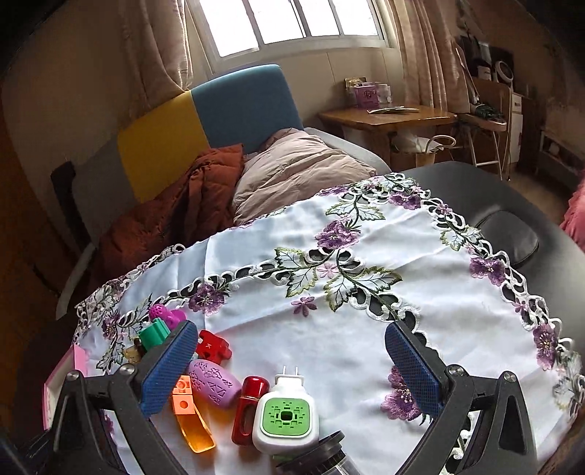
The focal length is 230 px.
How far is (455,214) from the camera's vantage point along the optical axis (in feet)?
0.960

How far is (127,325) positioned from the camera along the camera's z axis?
29.8 centimetres

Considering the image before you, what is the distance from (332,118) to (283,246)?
0.831 metres

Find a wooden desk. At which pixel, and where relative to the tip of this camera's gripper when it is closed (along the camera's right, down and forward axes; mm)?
(387,117), offset (385, -593, 588)

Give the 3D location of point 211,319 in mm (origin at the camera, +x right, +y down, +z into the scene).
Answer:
(-105, 83, 275)

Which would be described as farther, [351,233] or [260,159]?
[260,159]

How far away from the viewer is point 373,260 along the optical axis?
0.277m

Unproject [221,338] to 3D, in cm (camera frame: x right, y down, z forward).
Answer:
(-8.0, 9.5, 23.8)

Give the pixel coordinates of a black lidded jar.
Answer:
(322, 454)

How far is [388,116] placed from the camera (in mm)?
720

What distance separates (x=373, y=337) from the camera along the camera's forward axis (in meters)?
0.208

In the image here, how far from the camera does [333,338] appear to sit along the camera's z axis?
22.1 centimetres

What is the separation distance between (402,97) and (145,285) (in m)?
1.578

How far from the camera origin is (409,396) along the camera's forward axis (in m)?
0.151

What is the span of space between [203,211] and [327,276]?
429 millimetres

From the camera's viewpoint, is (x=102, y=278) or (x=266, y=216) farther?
(x=102, y=278)

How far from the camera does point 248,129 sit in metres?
0.758

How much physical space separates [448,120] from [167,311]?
1157mm

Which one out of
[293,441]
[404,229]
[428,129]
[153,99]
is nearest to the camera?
[293,441]
